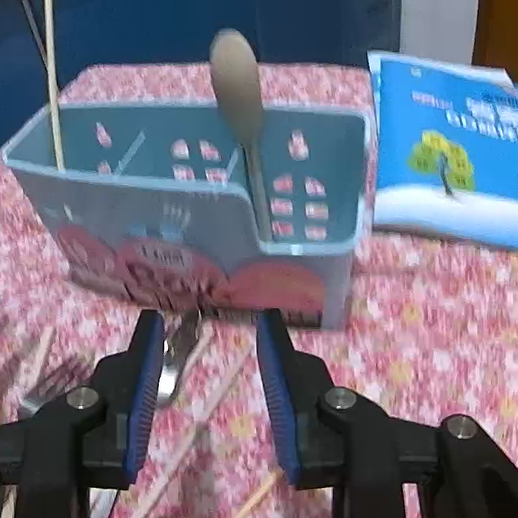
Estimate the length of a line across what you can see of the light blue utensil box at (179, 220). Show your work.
Actual size ≈ 12.3 cm
Edges: (171, 308), (190, 103)
Size in pixels = √((190 − 171)² + (308 − 103)²) = 206 px
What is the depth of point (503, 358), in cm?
18.3
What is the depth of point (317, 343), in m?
0.22
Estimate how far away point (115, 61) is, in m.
0.69
